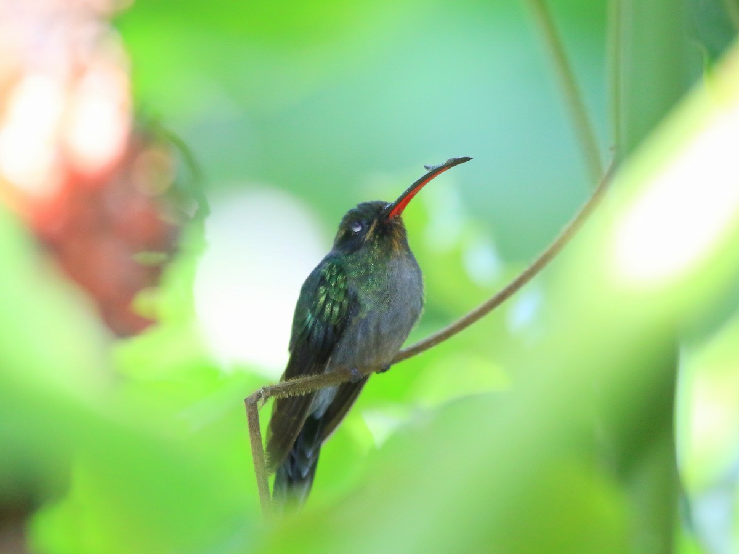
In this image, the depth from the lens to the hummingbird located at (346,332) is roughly 330 millimeters.
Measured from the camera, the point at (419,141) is 402 millimeters away.
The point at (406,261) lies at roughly 339 millimeters from the camera.
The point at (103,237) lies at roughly 357 millimeters from the camera.
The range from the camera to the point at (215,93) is 391 millimeters.
